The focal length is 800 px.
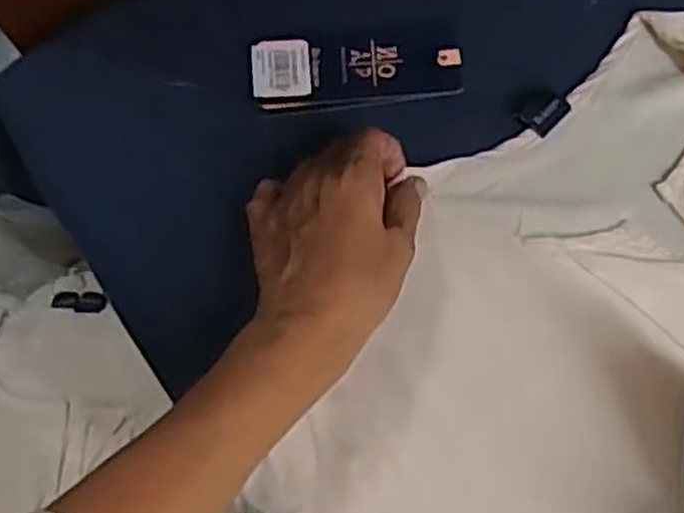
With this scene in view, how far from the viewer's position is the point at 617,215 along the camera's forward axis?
42.5cm

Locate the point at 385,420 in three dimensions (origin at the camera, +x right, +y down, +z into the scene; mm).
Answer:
(22, 81, 399)

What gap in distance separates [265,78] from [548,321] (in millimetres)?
209

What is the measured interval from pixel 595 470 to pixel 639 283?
99mm

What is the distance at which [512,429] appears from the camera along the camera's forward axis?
0.40 meters

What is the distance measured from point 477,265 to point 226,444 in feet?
0.55

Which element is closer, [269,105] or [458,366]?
[458,366]

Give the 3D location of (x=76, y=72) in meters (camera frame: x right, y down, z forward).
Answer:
(-0.154, -0.107, 0.486)

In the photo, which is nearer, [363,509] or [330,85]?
[363,509]

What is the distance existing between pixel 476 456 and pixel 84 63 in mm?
318

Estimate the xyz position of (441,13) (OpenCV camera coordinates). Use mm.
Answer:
(58, -141, 465)

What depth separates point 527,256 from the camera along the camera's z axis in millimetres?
421

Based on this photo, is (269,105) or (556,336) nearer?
(556,336)

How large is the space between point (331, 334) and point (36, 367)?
18.04 inches

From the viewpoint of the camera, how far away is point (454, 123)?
44.7 cm

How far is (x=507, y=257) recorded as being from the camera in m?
0.42

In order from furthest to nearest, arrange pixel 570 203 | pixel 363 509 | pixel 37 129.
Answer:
pixel 37 129 → pixel 570 203 → pixel 363 509

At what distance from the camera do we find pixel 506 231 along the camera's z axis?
0.42 meters

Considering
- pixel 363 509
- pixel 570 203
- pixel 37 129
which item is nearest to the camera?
pixel 363 509

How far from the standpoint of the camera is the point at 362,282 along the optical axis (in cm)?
36.6

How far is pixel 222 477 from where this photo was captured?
31.9 cm

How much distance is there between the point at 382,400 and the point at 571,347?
0.332 feet

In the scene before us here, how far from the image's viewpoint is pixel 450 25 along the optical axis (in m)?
0.46
